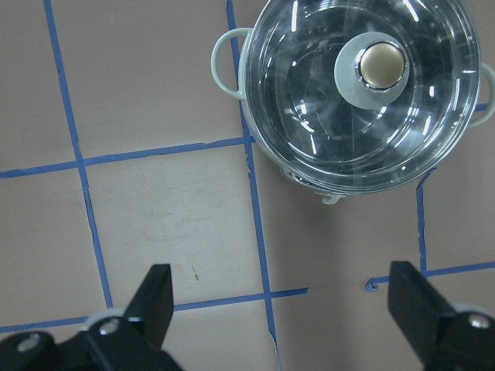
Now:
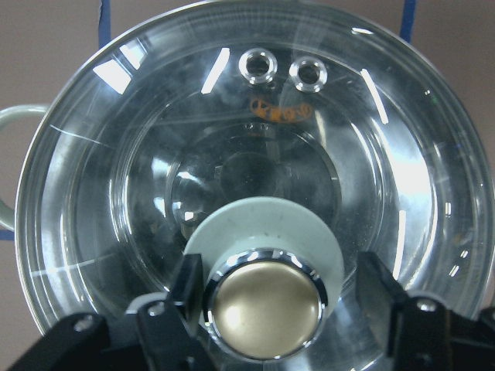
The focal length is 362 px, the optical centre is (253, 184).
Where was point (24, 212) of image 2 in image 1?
[248, 75]
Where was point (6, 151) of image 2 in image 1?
[179, 93]
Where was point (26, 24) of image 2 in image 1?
[184, 13]
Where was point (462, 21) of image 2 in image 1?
out of view
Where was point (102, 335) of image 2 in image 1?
on the gripper
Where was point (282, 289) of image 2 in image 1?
[388, 53]
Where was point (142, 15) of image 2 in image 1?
out of view
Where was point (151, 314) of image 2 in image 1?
on the gripper
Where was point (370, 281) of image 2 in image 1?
on the gripper
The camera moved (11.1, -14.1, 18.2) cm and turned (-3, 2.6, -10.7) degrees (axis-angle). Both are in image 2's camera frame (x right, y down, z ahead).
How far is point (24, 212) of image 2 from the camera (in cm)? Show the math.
In image 1: (248, 75)
Lens distortion: small
With the camera's turn undone = (248, 75) rotated by (3, -2.6, 10.7) degrees = (254, 53)
Disparity in x = 254 - 24 = 230 px
Pixels from centre = 254 - 253 = 1 px
Depth = (focal length × move right - pixels from centre × move ahead) / disparity = (362 × 11.1 - 1 × 18.2) / 230 = (4018.2 - 18.2) / 230 = 4000 / 230 = 17.4 cm
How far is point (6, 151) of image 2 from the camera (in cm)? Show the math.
In image 1: (179, 93)
Lens distortion: small
With the camera's turn undone = (179, 93) rotated by (3, -2.6, 10.7) degrees = (181, 58)
Disparity in x = 181 - 6 = 175 px
Pixels from centre = 181 - 253 = -72 px
Depth = (focal length × move right - pixels from centre × move ahead) / disparity = (362 × 11.1 - (-72) × 18.2) / 175 = (4018.2 - (-1310.4)) / 175 = 5328.6 / 175 = 30.4 cm
